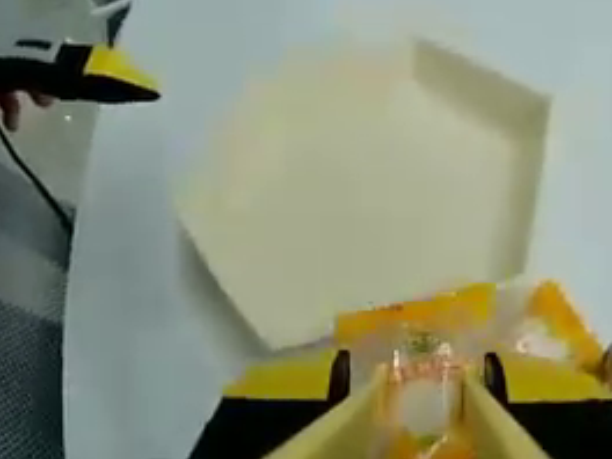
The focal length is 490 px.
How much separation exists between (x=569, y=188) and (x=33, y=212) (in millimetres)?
377

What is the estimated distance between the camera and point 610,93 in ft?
0.887

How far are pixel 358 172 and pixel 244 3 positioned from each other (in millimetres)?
299

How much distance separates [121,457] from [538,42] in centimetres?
39.6

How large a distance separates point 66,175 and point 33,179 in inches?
72.45

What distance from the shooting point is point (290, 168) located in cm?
31.1

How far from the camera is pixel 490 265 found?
228 mm

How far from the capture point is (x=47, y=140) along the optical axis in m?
2.205

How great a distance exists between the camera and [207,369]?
0.829 ft

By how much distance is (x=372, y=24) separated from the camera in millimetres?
393

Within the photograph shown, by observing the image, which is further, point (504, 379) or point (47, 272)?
point (47, 272)

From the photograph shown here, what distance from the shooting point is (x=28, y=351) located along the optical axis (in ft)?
0.938

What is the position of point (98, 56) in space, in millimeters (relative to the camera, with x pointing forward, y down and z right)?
(257, -93, -126)

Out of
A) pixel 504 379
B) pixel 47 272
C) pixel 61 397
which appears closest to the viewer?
pixel 504 379

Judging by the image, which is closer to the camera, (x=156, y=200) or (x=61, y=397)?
(x=61, y=397)

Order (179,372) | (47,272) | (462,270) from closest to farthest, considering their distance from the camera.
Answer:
(462,270)
(179,372)
(47,272)

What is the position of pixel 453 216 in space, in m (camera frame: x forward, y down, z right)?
(0.252, -0.006, 0.078)

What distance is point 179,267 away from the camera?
299 mm

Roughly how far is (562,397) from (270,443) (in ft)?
0.180

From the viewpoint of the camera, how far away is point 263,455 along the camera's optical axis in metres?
0.076

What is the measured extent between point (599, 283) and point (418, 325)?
0.126 metres

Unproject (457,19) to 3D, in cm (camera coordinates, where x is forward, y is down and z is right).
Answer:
(36.4, -17.4, 12.2)

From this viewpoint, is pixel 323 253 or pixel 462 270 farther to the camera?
pixel 323 253
